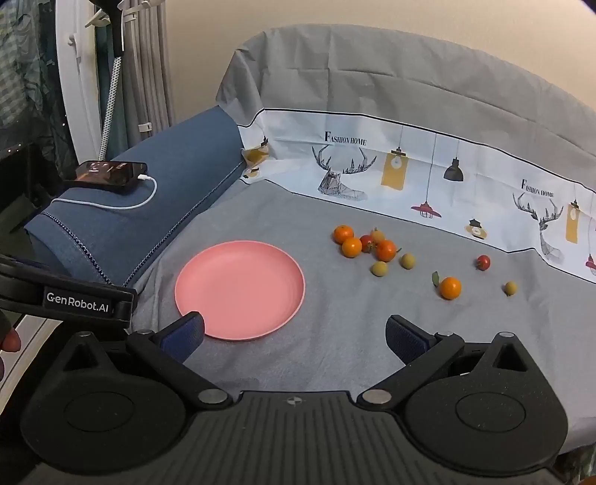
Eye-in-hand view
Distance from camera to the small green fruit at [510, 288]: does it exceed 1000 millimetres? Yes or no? no
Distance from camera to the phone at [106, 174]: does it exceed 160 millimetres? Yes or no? yes
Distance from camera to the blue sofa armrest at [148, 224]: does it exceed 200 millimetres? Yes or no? yes
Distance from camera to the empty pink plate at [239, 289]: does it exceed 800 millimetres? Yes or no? no
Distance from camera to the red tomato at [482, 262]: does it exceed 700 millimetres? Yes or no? no
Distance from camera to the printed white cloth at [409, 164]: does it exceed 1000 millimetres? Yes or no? no
